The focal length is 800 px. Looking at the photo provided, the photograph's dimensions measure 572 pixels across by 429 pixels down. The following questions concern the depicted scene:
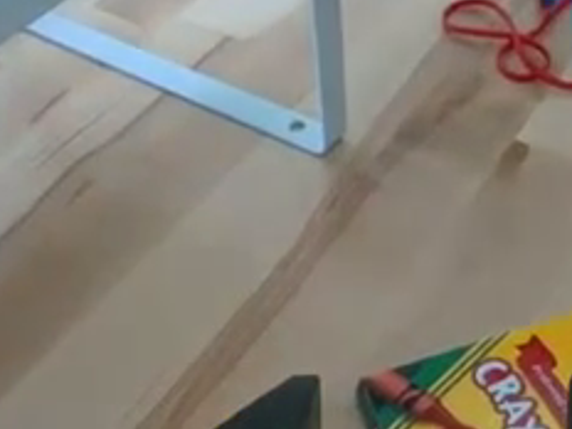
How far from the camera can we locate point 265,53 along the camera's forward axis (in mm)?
370

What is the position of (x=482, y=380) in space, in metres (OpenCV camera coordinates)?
(0.058, 0.049, 0.230)

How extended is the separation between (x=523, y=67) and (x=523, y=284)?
0.391 feet

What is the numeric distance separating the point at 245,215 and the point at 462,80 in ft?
0.38

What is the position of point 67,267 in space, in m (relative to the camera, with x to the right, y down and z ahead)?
(-0.077, 0.019, 0.297)

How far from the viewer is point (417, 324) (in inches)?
10.31

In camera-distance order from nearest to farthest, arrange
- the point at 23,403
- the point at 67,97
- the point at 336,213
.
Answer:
the point at 23,403 → the point at 336,213 → the point at 67,97

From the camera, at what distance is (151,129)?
13.53 inches

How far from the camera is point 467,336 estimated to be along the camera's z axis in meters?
0.26

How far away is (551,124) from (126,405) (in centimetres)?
19.6

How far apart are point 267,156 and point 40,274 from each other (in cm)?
9.6

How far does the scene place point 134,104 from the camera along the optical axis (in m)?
0.35

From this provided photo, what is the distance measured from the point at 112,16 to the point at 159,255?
156 mm

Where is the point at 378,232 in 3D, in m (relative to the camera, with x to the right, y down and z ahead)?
(0.034, 0.007, 0.290)

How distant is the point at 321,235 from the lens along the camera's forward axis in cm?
29.3

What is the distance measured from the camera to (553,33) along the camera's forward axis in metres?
0.36

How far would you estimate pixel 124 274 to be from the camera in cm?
29.2

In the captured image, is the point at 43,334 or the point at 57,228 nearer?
the point at 43,334

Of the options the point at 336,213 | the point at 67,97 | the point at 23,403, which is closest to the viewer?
the point at 23,403

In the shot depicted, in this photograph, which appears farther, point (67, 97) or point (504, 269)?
point (67, 97)

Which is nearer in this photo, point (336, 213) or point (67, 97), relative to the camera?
point (336, 213)

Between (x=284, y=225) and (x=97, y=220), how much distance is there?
0.07m

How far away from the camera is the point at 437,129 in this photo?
323 millimetres
